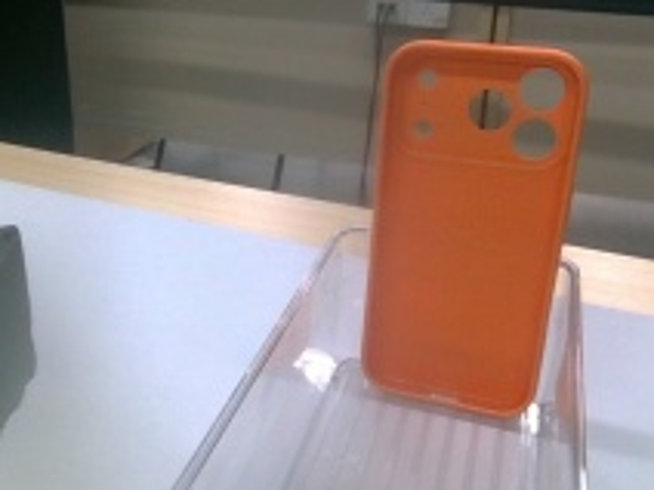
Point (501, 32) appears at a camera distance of 1.37 metres.
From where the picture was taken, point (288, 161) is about 2.24 metres away.
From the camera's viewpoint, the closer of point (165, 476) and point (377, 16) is point (165, 476).
